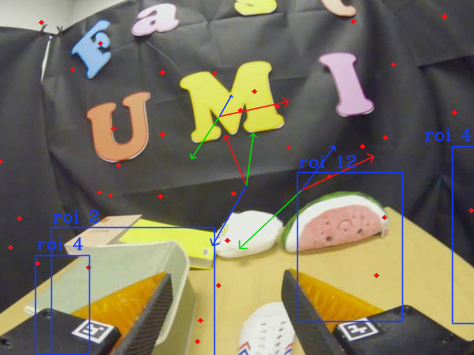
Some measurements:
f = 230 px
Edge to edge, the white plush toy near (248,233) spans nineteen centimetres.
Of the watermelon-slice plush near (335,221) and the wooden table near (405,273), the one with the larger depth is the watermelon-slice plush.
